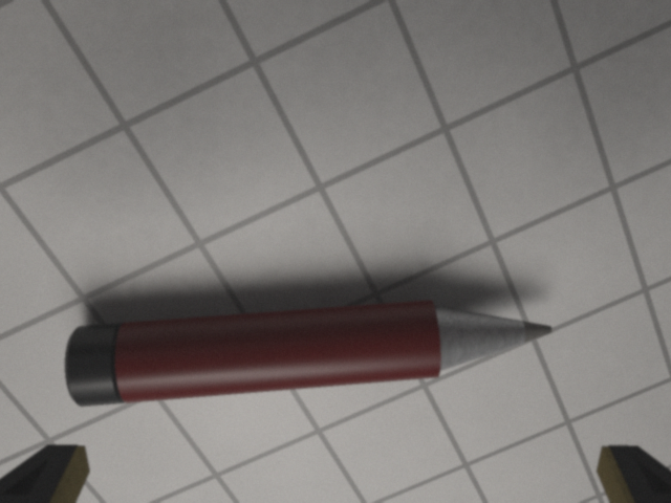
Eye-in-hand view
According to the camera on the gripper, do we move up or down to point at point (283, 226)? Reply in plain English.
It's up.
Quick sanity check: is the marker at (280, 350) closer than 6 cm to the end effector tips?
Yes
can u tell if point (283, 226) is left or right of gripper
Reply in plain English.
Left, I think.
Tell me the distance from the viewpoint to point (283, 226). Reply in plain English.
It's roughly 16.0 cm from the lens.
